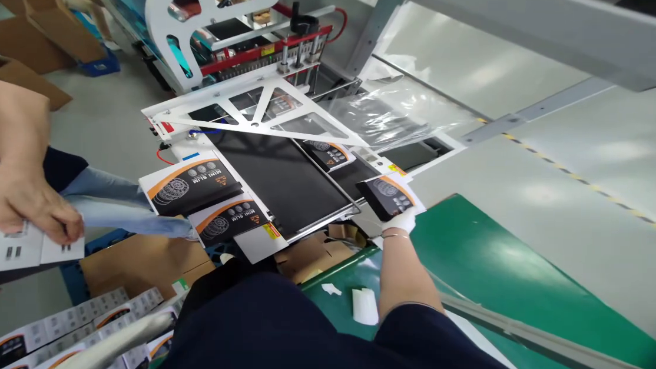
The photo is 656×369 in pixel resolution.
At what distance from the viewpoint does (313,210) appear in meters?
0.642

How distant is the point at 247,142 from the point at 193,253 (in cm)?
111.7

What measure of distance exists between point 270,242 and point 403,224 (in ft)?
1.274

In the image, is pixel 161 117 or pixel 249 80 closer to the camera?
pixel 161 117

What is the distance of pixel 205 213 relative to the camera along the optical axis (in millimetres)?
379

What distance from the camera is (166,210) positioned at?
0.914 feet

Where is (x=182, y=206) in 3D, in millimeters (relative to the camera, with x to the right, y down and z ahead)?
(-287, 62, 300)

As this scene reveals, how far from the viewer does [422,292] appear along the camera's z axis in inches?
15.97

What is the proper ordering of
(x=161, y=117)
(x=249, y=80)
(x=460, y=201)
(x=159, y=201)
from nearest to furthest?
1. (x=159, y=201)
2. (x=161, y=117)
3. (x=249, y=80)
4. (x=460, y=201)

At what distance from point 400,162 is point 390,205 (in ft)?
2.005

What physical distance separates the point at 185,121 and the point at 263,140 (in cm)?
31.7

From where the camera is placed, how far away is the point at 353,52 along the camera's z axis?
3.464 feet

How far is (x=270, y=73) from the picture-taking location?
699 mm

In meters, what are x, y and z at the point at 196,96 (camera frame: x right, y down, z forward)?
(-0.500, -0.463, 0.585)

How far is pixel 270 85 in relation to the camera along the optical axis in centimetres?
69.1

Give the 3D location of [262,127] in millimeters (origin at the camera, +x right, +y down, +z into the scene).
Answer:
(-229, -271, 618)

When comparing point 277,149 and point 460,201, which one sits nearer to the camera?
point 277,149

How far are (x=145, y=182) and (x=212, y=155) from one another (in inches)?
14.91

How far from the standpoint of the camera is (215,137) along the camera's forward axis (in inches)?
25.73

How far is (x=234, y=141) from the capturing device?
675mm

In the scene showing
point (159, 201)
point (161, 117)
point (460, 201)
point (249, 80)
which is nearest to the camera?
point (159, 201)

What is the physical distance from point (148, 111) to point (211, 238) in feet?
2.223

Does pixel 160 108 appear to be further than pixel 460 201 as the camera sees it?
No
